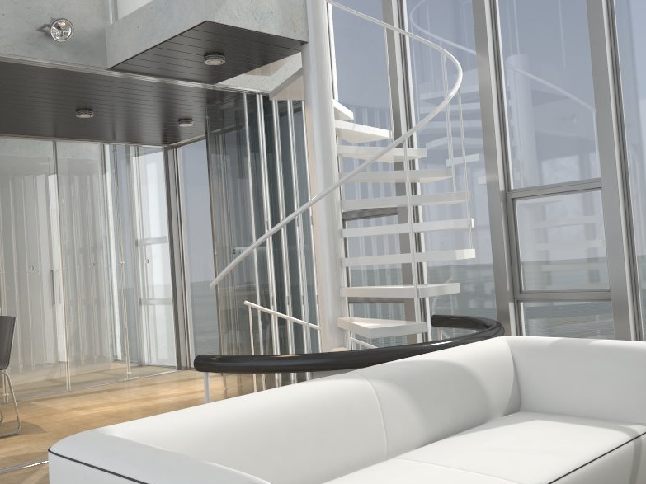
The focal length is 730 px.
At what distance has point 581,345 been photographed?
3.55m

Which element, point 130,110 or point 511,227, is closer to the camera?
point 511,227

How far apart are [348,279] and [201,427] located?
441cm

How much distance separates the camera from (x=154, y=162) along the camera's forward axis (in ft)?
28.6

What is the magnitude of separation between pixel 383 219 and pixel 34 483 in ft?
11.4

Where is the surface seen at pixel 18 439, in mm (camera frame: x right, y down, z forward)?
(-2321, 1503, 5671)

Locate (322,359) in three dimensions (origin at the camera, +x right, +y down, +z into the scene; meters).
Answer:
(0.00, 0.63, 3.92)

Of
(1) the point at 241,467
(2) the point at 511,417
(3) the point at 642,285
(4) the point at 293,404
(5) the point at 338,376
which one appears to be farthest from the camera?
(3) the point at 642,285

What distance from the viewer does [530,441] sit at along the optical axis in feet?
9.94

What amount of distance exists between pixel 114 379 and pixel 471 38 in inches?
208

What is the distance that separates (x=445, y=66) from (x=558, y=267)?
169 centimetres

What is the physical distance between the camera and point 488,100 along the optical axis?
18.1 feet

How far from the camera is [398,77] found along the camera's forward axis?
20.2 ft

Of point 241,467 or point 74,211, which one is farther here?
point 74,211

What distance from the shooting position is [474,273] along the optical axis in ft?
19.0

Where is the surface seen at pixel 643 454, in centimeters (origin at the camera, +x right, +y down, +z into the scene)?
(135, 90, 307)

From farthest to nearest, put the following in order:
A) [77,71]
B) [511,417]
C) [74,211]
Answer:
[74,211] → [77,71] → [511,417]

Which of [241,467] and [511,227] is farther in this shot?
[511,227]

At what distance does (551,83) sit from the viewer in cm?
525

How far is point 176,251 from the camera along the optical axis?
8810mm

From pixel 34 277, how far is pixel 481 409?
18.5 feet

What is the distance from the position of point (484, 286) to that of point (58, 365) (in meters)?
4.64

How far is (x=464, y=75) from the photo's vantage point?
5.80 meters
